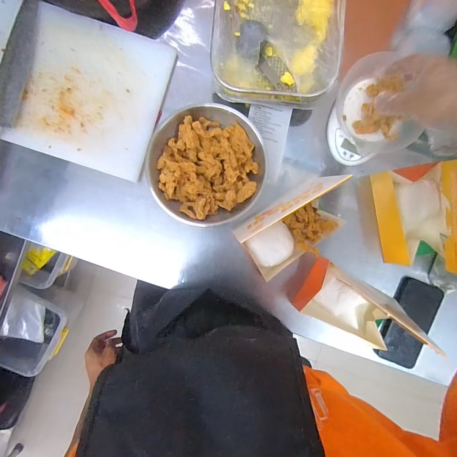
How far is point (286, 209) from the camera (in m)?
0.405
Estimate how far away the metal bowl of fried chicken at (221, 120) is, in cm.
48.1
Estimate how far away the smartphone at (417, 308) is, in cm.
54.8
